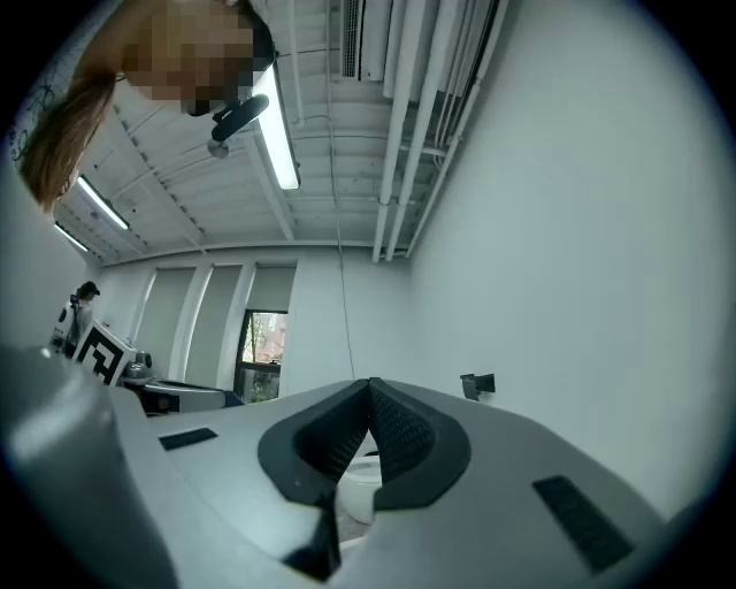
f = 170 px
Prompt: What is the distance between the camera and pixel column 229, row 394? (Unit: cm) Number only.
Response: 129.7

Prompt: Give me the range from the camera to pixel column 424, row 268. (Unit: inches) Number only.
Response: 71.4

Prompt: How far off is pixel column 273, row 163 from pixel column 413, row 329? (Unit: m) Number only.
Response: 2.182

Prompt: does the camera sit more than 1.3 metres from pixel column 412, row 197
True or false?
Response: True

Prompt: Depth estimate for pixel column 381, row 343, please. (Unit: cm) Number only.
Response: 193.4

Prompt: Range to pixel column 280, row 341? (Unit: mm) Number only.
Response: 2160

